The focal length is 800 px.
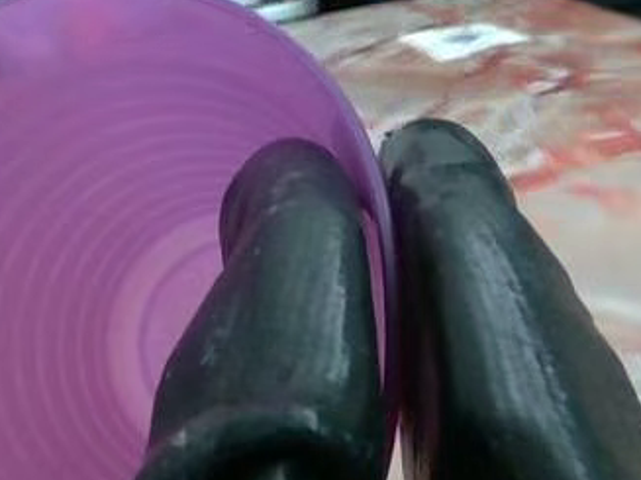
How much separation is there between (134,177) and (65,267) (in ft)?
0.067

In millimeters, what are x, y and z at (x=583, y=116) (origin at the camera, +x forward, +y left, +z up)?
(565, -188, 88)

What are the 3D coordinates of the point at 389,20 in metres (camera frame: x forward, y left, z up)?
(0.895, -0.077, 0.247)

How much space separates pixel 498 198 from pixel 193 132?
0.067 metres

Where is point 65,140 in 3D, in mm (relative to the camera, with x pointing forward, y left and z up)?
(129, 41, 16)

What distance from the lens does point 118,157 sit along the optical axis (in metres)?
0.135

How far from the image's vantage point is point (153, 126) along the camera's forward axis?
13.1 cm

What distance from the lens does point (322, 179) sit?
0.265 feet

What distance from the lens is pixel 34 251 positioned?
13.6 cm

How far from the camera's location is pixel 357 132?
0.088 m

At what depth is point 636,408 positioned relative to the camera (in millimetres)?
69

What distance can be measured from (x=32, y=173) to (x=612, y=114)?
0.507 meters

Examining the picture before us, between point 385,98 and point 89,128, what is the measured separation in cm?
54.6

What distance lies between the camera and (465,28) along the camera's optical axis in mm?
822

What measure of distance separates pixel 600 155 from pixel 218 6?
44.2 cm

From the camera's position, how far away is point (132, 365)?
148 mm

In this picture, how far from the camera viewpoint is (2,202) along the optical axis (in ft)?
0.422

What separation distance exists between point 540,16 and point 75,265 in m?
0.782
